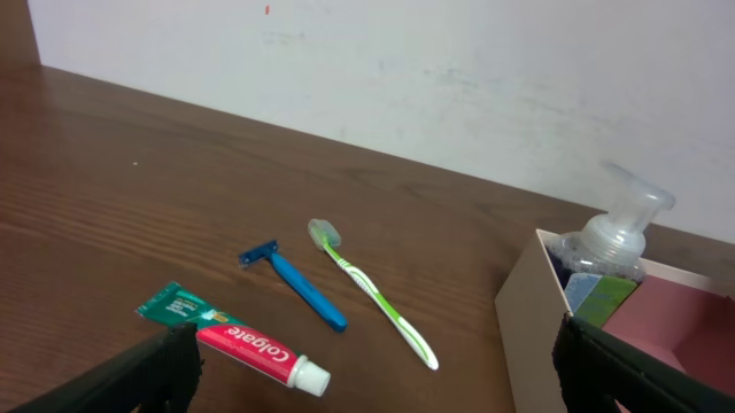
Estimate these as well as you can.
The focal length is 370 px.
Input: If you push the toothpaste tube sideways from its right side, as seen from the camera, does it move toward the gripper or away from the gripper?
Output: away from the gripper
Input: If the camera photo were rotated 180 degrees, which side of the soap bottle near <601, 250> would the toothpaste tube appear on: left or right?
Output: right
Input: If a printed copy of the photo were rotated by 180 degrees twice, where would the soap bottle near <601, 250> be, right or left?
Output: right
